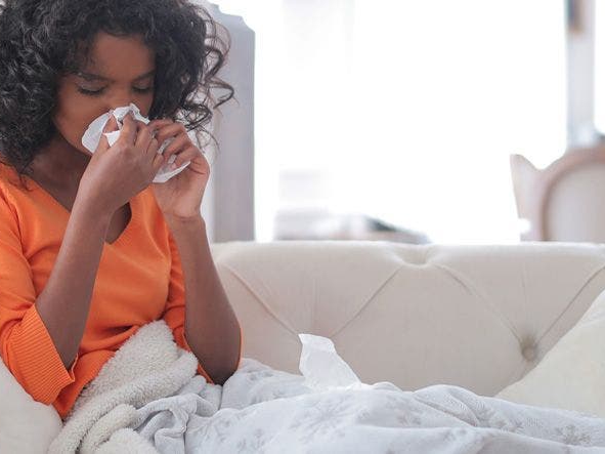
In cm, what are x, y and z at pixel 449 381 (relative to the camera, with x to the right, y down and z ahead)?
(22, 23, 171)

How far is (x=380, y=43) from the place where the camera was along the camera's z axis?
6426mm

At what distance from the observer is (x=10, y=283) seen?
1.28 metres

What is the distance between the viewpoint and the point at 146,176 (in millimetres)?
1347

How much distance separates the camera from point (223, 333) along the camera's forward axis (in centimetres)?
150

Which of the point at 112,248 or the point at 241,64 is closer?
the point at 112,248

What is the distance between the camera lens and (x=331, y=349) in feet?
4.33

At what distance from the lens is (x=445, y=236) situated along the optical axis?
6.33 m

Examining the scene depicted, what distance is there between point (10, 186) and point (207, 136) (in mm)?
642

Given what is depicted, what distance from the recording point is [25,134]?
55.1 inches

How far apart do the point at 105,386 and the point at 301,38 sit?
17.4 feet

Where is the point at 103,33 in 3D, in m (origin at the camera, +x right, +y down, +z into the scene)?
(-0.24, -0.24, 1.36)

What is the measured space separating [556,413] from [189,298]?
528 mm

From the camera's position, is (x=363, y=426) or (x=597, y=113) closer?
(x=363, y=426)

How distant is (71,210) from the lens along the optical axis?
1.44 metres

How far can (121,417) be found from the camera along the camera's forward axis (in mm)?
1223

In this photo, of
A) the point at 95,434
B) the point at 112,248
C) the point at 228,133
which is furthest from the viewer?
the point at 228,133

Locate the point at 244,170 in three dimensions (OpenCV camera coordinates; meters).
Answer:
(-0.11, -0.11, 2.11)

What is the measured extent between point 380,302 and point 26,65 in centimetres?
68

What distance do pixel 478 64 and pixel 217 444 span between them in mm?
5402

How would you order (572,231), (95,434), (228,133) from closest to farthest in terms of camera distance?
(95,434) → (228,133) → (572,231)

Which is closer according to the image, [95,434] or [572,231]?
[95,434]

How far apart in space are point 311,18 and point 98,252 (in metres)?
5.33
